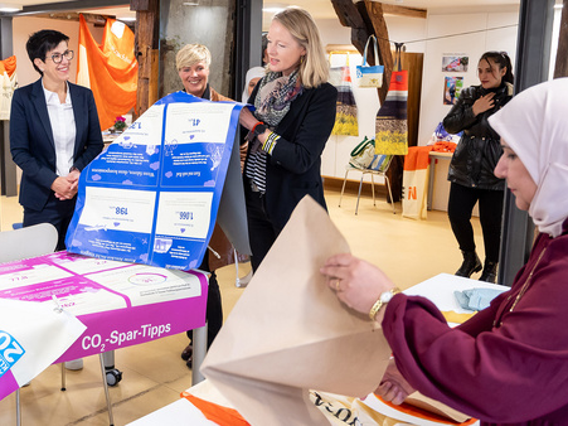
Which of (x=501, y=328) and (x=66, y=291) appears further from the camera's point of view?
(x=66, y=291)

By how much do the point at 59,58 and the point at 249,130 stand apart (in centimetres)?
105

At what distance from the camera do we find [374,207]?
8.51 metres

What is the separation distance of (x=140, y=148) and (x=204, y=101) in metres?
0.28

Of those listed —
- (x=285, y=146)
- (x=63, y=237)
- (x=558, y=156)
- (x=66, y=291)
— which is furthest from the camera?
(x=63, y=237)

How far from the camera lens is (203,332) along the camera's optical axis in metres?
2.22

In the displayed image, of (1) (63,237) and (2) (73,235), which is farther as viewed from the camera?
(1) (63,237)

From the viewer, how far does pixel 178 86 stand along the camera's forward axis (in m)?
4.79

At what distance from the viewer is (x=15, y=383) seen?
1580mm

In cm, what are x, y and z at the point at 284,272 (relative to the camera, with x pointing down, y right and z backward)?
(11, 0, -118)

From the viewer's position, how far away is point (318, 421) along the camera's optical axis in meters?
1.24

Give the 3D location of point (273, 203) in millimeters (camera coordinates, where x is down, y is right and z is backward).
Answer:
(-40, -43, -2790)

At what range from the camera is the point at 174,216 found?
217cm

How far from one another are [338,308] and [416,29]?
26.8ft

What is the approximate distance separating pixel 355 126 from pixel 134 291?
7501 mm

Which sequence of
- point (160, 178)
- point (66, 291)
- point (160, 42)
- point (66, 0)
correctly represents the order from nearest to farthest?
point (66, 291), point (160, 178), point (160, 42), point (66, 0)

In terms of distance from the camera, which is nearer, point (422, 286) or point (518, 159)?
point (518, 159)

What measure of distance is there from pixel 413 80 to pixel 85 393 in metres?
6.92

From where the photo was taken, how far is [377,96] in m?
8.92

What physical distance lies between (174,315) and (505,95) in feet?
10.7

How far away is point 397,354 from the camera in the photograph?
3.28 feet

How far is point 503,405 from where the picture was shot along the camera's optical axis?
926 mm

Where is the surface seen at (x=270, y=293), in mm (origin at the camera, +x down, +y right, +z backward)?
(144, -25, -1176)
